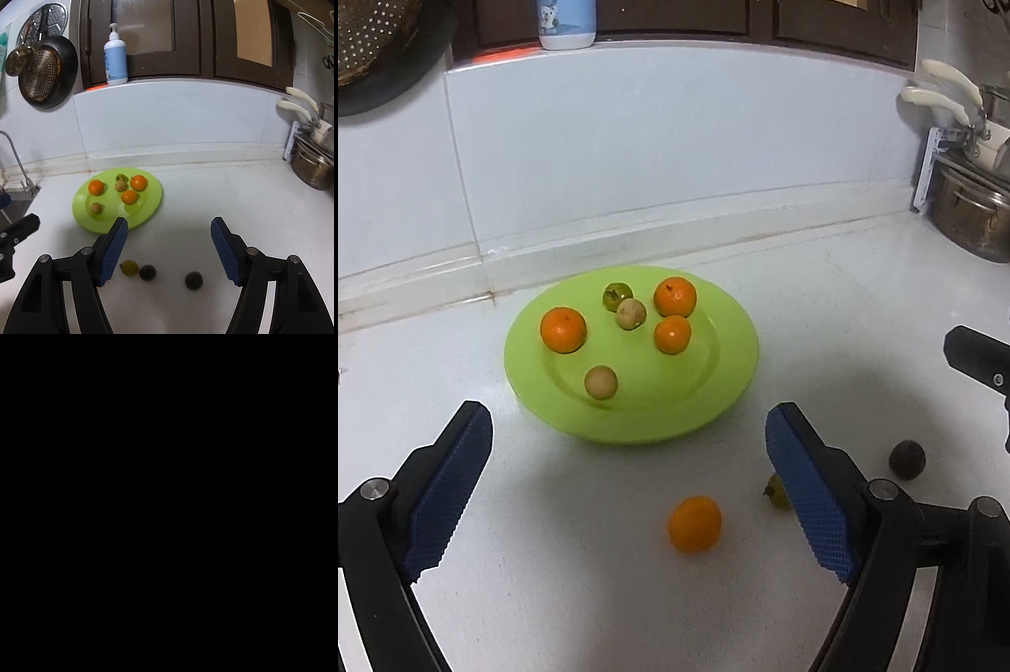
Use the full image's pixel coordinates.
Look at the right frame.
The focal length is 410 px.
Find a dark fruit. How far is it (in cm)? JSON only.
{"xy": [906, 458], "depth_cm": 22.7}
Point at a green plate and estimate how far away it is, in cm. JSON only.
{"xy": [700, 412], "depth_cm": 28.7}
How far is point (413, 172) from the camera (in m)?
0.35
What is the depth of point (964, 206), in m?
0.47
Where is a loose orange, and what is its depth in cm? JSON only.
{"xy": [695, 523], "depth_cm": 20.7}
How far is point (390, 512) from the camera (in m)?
0.07
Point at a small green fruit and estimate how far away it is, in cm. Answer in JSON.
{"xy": [615, 296], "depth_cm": 38.9}
